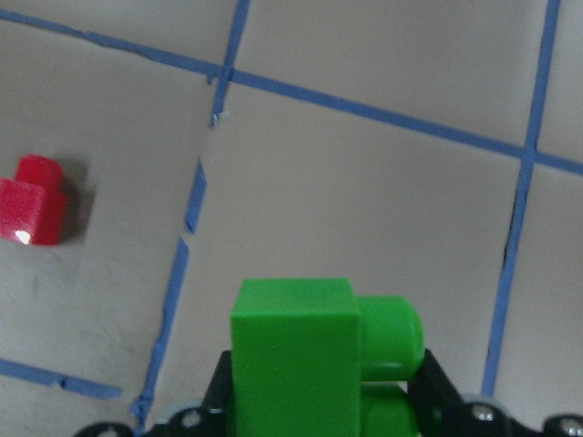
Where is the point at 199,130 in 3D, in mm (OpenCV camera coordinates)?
(-69, -65, 313)

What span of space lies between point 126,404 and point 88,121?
204 millimetres

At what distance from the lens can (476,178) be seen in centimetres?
32.4

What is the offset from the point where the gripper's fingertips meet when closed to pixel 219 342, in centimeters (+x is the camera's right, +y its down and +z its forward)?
(-6.4, 3.1, 14.2)

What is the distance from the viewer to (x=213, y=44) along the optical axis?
32.0 cm

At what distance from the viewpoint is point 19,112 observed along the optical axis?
1.003 ft

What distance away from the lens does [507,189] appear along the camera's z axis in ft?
1.07

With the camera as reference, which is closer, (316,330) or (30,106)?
(316,330)

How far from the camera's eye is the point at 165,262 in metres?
0.30

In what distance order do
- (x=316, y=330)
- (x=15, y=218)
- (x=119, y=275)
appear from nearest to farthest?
1. (x=316, y=330)
2. (x=15, y=218)
3. (x=119, y=275)

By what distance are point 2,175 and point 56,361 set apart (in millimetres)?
138

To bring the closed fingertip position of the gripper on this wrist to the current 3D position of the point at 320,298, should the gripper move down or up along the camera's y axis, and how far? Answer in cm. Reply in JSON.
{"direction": "up", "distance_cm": 3.3}

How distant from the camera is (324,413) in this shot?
4.98 inches

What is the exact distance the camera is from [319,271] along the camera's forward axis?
311mm

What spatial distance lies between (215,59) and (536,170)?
26.0 centimetres

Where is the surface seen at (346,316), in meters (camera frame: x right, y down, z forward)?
(0.015, 0.028, 0.123)

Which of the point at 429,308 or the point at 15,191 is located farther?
the point at 429,308

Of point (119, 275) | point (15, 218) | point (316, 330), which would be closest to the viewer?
point (316, 330)

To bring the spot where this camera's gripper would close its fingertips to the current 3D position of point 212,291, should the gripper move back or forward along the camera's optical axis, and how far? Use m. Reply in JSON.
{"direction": "forward", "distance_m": 0.144}

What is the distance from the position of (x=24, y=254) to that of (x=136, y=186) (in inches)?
3.58

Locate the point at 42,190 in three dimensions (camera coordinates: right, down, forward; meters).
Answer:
(-0.161, -0.018, 0.270)

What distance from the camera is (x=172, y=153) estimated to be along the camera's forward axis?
0.31 m

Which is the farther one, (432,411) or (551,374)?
(551,374)

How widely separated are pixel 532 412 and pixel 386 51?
294 mm

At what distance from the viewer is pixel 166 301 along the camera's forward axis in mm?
302

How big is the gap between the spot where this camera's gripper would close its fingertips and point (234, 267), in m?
0.16

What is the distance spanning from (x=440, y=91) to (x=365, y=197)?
103 millimetres
